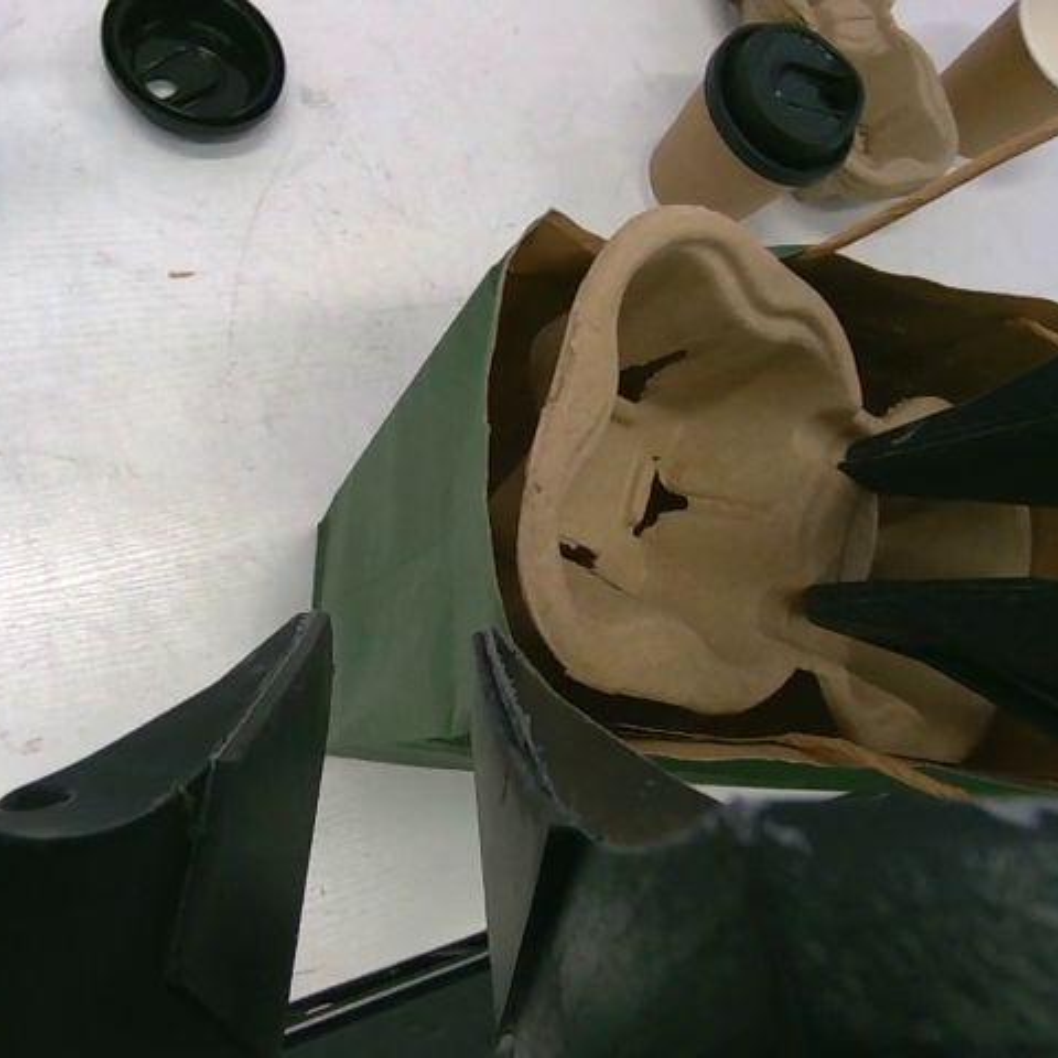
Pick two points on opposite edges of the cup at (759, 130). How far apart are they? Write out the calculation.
True size: about 8.1 cm
Edges: (695, 92), (829, 173)
Apparent size = sqrt((829 - 695)^2 + (173 - 92)^2) = 157 px
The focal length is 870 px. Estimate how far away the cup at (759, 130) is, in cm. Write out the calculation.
Distance from the camera = focal length * true size / apparent size = 870 * 8.1 / 157 = 44.9 cm
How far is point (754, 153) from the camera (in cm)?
43.2
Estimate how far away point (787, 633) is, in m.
0.217
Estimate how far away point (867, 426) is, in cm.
22.2
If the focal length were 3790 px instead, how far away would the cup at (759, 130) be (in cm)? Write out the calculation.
Distance from the camera = focal length * true size / apparent size = 3790 * 8.1 / 157 = 195.5 cm
